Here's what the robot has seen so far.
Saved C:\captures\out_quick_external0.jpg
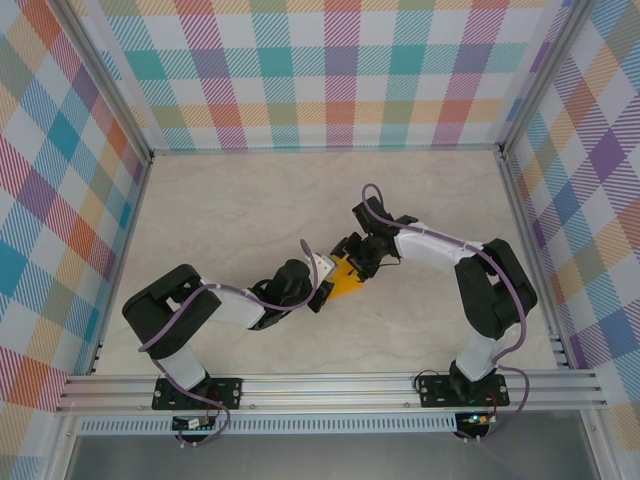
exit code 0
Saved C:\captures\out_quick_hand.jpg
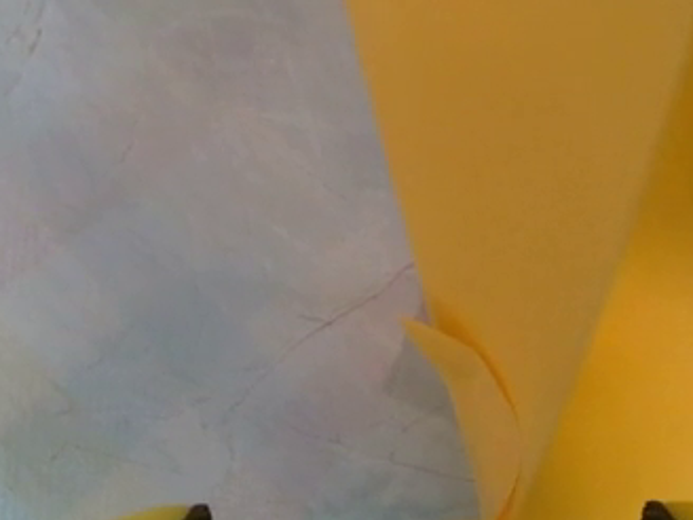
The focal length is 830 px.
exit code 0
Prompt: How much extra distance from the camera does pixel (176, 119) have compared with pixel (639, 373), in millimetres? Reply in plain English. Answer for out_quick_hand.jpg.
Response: Estimated 30 mm.

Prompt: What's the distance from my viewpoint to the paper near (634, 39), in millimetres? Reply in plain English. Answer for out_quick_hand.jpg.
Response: Looks like 97 mm.

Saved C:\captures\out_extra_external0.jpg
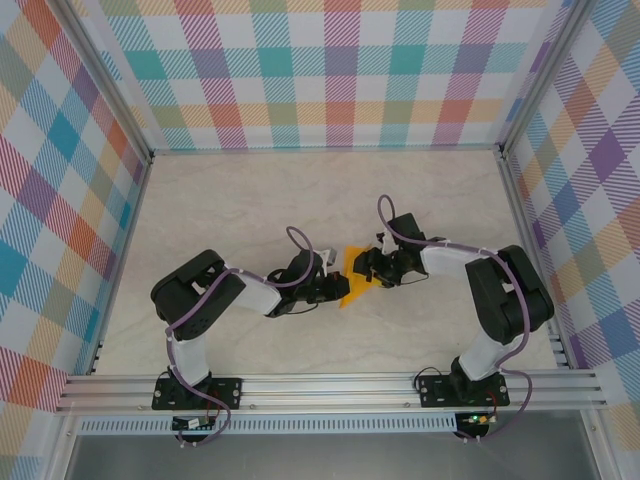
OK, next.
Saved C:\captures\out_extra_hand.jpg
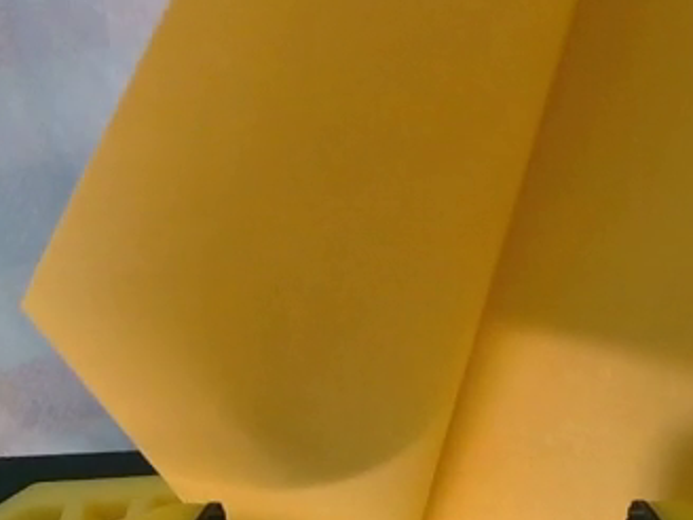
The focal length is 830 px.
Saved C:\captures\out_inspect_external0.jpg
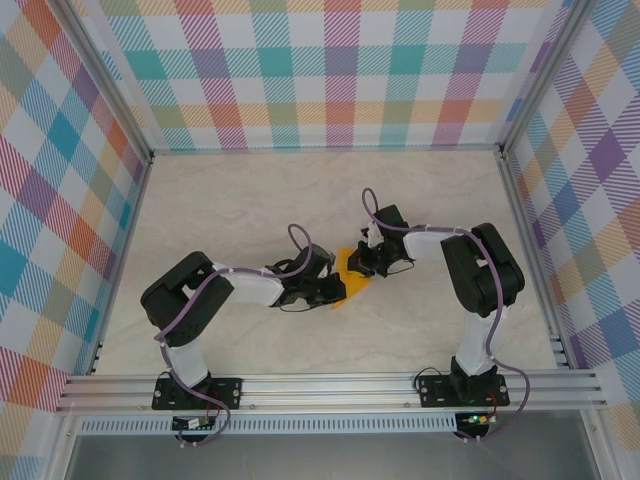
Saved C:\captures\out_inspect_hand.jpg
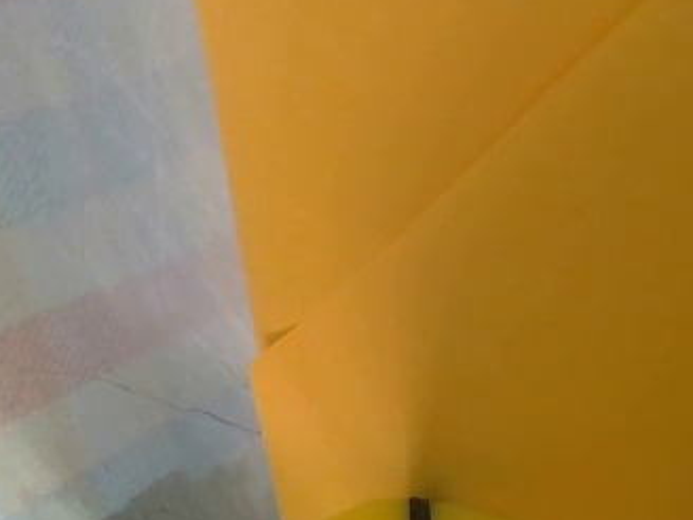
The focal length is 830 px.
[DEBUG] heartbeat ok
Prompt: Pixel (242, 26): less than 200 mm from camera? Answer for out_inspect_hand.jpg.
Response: yes

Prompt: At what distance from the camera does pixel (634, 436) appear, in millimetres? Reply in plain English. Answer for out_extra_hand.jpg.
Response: It's 94 mm away.

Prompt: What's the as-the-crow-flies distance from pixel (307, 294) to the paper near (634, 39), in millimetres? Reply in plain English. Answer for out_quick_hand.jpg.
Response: approx 89 mm

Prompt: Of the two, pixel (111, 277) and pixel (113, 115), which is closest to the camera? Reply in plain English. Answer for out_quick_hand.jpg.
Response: Pixel (113, 115) sits closer.

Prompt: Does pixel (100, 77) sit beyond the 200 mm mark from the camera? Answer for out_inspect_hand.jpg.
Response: no

